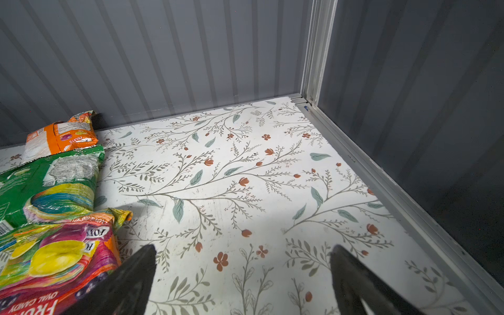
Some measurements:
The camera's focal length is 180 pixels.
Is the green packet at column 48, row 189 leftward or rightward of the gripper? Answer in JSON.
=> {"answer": "left"}
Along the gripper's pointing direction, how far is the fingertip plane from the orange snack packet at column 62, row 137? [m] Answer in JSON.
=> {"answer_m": 0.249}
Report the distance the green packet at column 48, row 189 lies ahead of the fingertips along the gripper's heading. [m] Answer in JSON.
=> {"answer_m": 0.128}
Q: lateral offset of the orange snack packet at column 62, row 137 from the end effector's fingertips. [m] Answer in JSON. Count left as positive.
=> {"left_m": 0.333}
